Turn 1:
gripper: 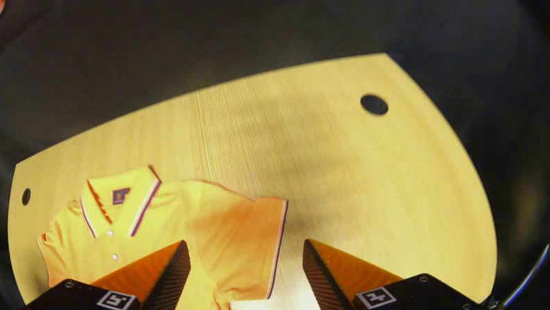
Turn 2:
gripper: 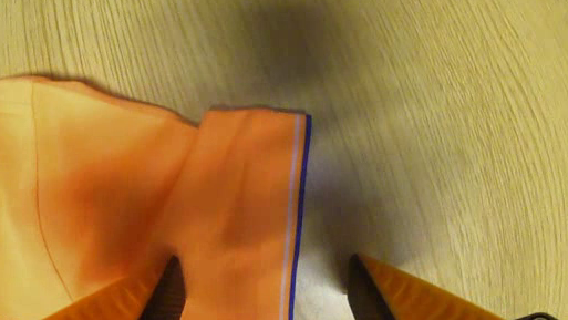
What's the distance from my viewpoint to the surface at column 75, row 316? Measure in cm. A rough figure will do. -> 9 centimeters
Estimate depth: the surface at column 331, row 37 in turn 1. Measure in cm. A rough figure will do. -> 35 centimeters
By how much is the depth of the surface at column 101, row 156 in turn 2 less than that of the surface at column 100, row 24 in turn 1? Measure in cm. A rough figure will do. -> 5 centimeters
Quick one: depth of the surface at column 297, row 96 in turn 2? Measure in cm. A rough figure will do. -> 14 centimeters
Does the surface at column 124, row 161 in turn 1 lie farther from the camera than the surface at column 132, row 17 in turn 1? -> yes
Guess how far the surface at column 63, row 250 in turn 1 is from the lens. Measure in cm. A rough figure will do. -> 24 centimeters
